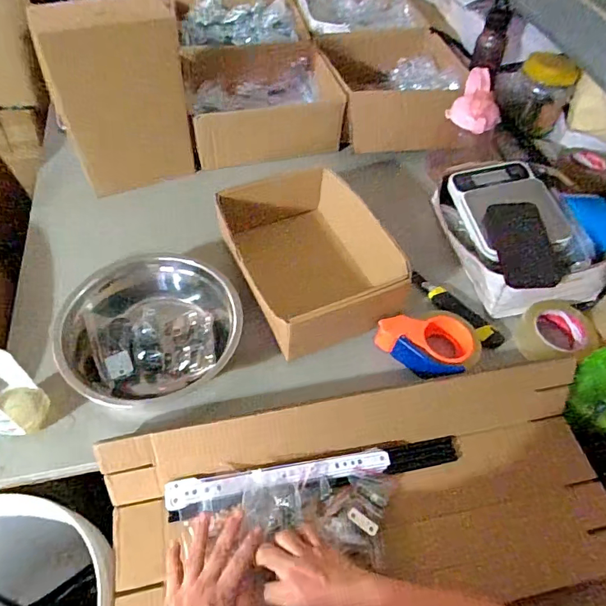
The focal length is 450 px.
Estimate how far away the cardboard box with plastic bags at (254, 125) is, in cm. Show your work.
Edge pixels: (187, 104), (345, 104)
True size ~ 35.8 cm
Apparent size = 345 - 187 = 158 px
Distance from the camera = focal length * true size / apparent size = 450 * 35.8 / 158 = 102.0 cm
